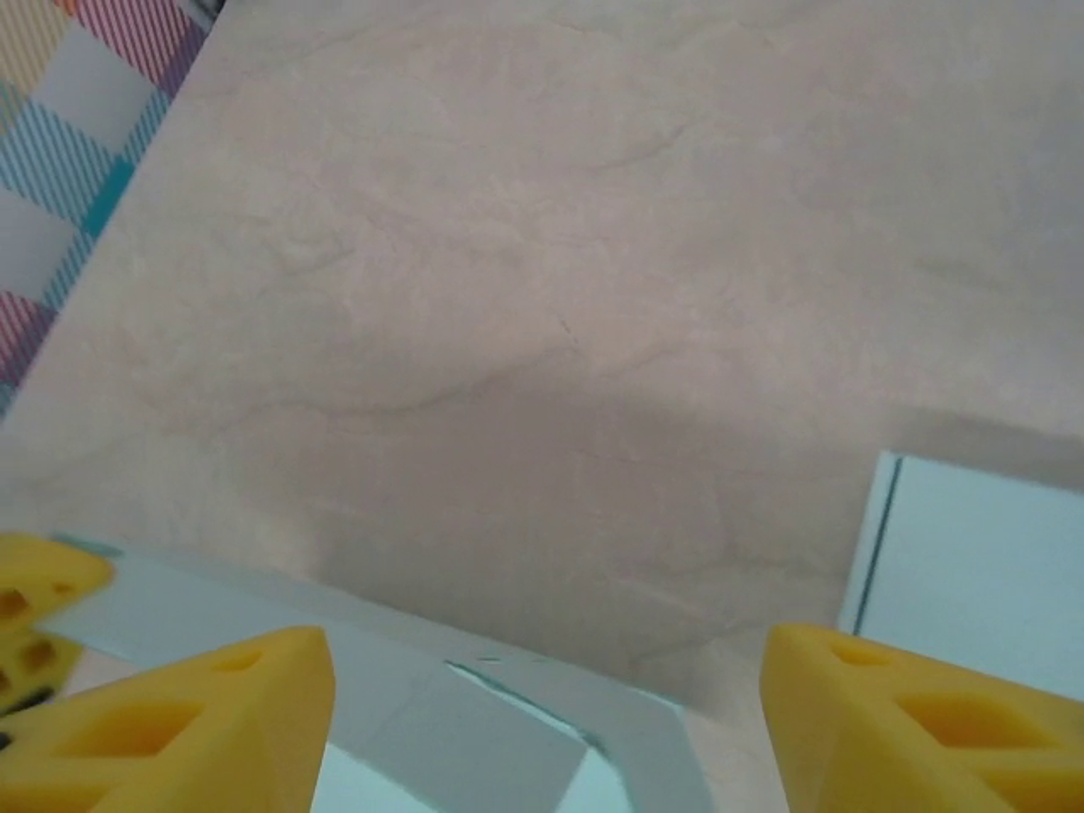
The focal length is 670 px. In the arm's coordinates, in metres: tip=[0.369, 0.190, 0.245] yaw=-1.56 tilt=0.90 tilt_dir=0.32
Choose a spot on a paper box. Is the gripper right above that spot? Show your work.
Paper box: at (424, 720)
Spot straight below the gripper: (734, 668)
Offset right in the image ≈ -0.057 m
Offset up in the image ≈ -0.013 m
Image right, in the arm's axes = (cos(yaw), sin(yaw)) = (cos(-1.56), sin(-1.56)) = (0.011, -1.000)
Image up, in the arm's axes = (-sin(yaw), cos(yaw)) = (1.000, 0.011)
Move = offset right × image right + offset up × image up = -0.057 × (0.011, -1.000) + (-0.013) × (1.000, 0.011) = (-0.014, 0.057) m
Target = tip + move = (0.369, 0.190) + (-0.014, 0.057) = (0.355, 0.247) m
Distance to move = √((-0.014)² + 0.057²) = 0.059 m
Lined up (within 0.02 m)? 0.059 ≥ 0.02, so no
